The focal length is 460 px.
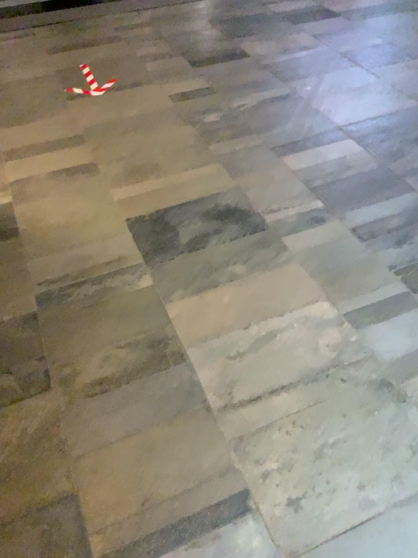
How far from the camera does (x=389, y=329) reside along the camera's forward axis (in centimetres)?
167

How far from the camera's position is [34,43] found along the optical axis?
3701 millimetres

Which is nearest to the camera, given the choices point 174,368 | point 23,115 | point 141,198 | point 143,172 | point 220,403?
point 220,403

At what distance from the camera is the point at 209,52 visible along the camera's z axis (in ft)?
11.4

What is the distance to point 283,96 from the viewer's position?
9.86 ft

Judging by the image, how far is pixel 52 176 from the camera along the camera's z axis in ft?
7.95

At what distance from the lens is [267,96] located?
301 cm

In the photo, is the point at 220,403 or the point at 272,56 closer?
the point at 220,403

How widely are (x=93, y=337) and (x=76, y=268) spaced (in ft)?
1.26

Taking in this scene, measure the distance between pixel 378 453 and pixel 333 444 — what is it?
0.13 meters

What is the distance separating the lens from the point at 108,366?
5.31ft

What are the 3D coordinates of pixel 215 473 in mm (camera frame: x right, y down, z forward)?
(22, 585, 1354)

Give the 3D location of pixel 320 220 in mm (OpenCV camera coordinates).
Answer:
(517, -245, 2137)

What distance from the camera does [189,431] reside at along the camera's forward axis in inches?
56.9

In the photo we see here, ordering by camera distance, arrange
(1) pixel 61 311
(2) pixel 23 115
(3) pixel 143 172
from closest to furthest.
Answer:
1. (1) pixel 61 311
2. (3) pixel 143 172
3. (2) pixel 23 115

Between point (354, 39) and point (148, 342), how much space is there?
3133 millimetres

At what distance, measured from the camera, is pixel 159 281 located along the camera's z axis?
74.3 inches

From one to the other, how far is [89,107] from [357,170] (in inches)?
67.6

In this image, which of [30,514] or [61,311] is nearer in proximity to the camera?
[30,514]

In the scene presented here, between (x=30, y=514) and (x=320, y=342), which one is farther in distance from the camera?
(x=320, y=342)

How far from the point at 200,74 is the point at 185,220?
1605mm

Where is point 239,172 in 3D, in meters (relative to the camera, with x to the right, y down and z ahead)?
(0.16, -0.53, 2.41)

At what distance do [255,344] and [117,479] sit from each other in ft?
2.09
